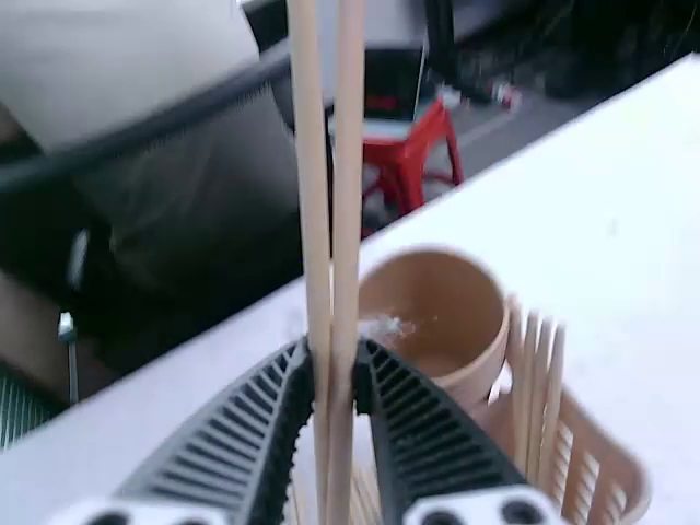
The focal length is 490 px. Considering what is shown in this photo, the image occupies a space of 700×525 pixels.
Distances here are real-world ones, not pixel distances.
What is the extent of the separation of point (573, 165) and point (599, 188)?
0.049m

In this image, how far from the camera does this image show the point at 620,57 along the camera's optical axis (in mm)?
1985

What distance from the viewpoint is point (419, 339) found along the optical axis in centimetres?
29.2

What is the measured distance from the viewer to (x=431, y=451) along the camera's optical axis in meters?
0.090

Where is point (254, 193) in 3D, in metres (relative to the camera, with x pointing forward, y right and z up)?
(0.664, -0.130, 0.094)

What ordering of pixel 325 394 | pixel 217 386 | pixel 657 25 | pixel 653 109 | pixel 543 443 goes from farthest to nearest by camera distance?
1. pixel 657 25
2. pixel 653 109
3. pixel 217 386
4. pixel 543 443
5. pixel 325 394

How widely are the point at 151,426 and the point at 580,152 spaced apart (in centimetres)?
53.5

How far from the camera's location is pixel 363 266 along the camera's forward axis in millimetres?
528

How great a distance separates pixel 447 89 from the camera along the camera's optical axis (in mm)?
2273

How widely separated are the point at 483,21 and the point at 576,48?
0.485 m

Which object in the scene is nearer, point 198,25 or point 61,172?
point 61,172

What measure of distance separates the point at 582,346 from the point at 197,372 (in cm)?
35.0

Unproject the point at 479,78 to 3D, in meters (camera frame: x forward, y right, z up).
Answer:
(2.321, 0.601, 0.867)

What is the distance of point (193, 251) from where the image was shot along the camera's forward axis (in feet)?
2.233

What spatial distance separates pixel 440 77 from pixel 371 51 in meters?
1.087

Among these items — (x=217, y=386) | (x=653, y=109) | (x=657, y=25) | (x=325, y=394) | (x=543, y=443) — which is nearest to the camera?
(x=325, y=394)

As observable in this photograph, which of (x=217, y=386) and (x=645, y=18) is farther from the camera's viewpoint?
(x=645, y=18)

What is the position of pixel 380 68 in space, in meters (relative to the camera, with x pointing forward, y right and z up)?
(1.303, 0.076, 0.513)

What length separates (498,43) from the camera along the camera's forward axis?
244.5 cm

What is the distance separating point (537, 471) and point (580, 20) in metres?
2.122

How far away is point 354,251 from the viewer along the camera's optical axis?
11.7 cm

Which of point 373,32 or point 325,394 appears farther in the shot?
point 373,32

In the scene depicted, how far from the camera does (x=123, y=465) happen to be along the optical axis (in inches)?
16.99
